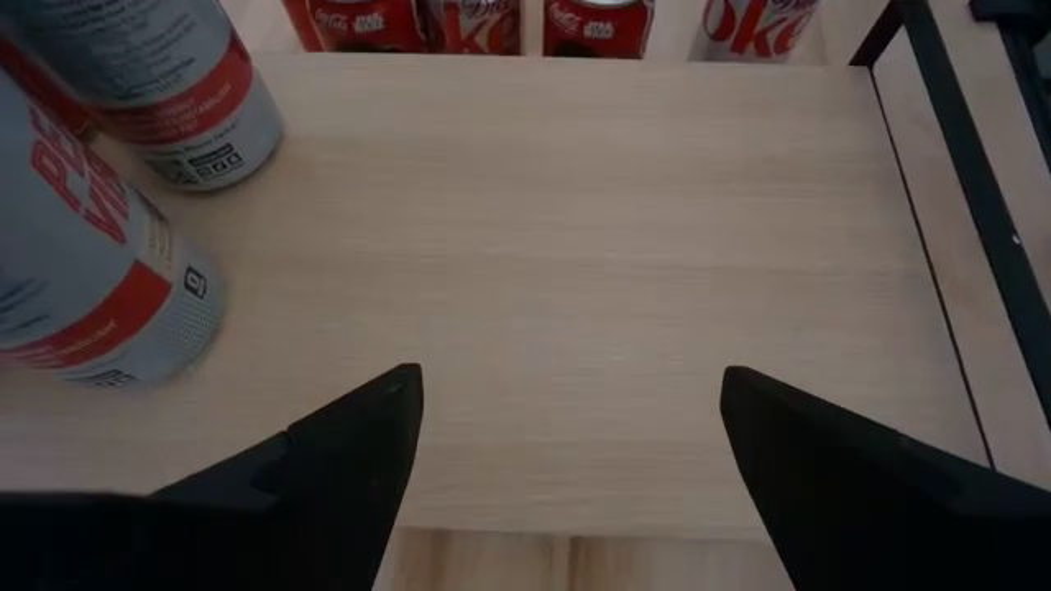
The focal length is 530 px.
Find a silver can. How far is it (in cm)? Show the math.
Position in the image: (749, 32)
Opposite edges: (698, 31), (803, 31)
Apparent size = 803 - 698 = 105 px
Actual size ≈ 6.4 cm
Depth = focal length × actual size / apparent size = 530 × 6.4 / 105 = 32.3 cm
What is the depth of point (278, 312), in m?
0.188
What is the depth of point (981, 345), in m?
0.177
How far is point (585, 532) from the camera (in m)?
0.159
